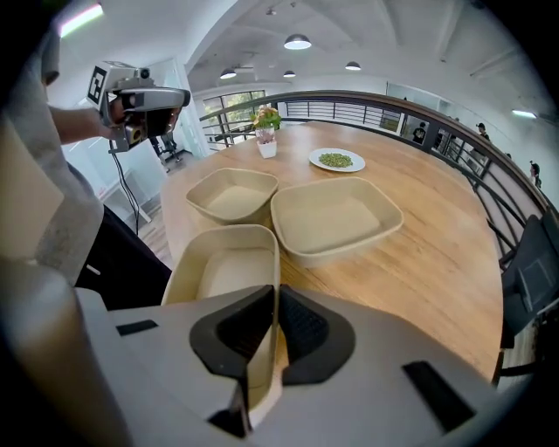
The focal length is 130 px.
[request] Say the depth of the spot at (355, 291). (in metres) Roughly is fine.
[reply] 0.13
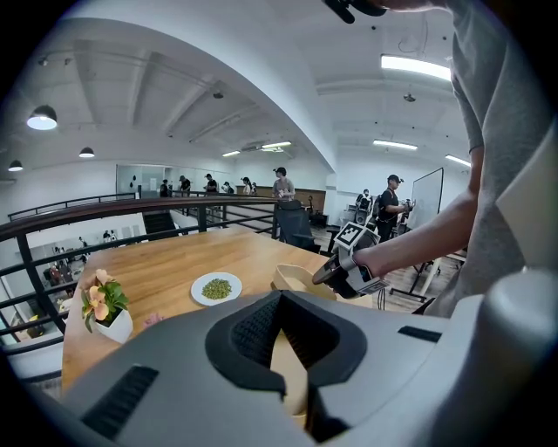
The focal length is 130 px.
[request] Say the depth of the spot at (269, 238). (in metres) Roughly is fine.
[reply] 0.90
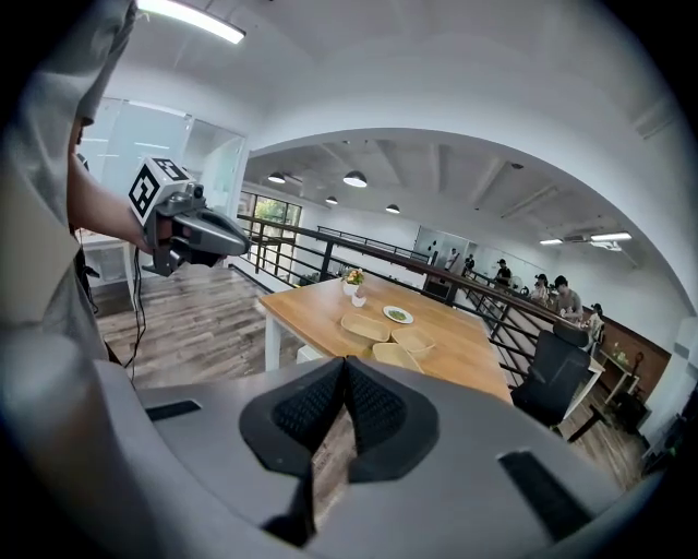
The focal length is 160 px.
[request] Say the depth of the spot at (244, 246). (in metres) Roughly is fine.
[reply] 0.20
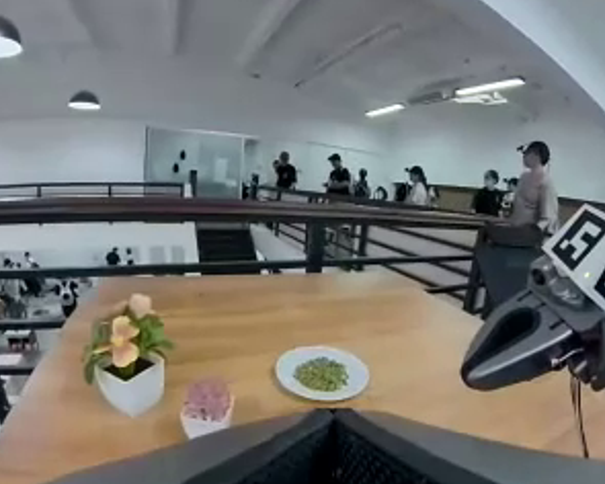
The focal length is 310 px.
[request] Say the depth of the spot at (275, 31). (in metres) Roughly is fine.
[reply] 4.38
